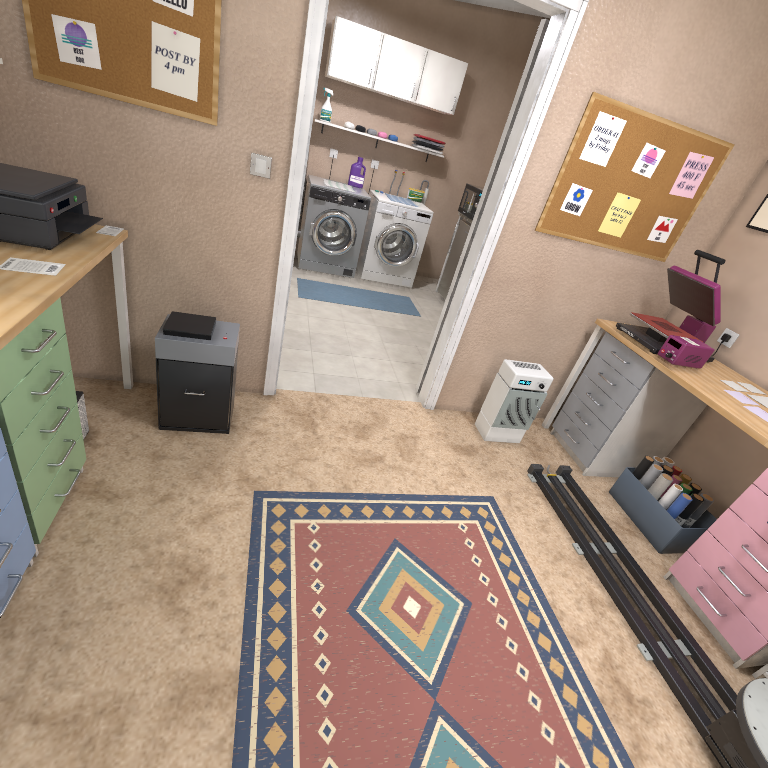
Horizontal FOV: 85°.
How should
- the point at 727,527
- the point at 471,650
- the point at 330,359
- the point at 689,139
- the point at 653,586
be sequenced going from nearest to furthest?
the point at 471,650, the point at 727,527, the point at 653,586, the point at 689,139, the point at 330,359

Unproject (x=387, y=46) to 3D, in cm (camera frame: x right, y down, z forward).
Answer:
(3.1, -299.8, 371.8)

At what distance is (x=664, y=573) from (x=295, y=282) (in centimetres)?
356.6

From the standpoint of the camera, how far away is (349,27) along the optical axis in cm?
359.7

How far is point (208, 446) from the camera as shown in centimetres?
199.4

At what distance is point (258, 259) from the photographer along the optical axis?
6.637 feet

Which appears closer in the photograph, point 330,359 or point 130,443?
point 130,443

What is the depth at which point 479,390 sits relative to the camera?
2.755 m

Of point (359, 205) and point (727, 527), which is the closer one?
point (727, 527)

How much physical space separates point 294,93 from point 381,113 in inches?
119.76

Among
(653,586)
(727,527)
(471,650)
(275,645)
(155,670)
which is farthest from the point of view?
(653,586)

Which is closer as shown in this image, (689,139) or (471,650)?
(471,650)

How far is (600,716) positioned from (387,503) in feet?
3.480

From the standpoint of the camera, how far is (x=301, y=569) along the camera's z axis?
62.27 inches

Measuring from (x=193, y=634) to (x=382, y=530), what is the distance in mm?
796

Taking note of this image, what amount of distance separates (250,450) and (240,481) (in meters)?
0.207

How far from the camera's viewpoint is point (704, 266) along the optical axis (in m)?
2.508

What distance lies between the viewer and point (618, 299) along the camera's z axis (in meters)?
2.562

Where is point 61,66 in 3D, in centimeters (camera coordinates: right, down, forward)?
(-116.1, -114.3, 150.7)

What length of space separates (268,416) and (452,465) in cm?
104.8

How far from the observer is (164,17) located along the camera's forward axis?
1487 mm

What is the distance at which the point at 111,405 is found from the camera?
6.774ft

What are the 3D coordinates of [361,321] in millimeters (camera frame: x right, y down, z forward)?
(-197, -548, 3672)
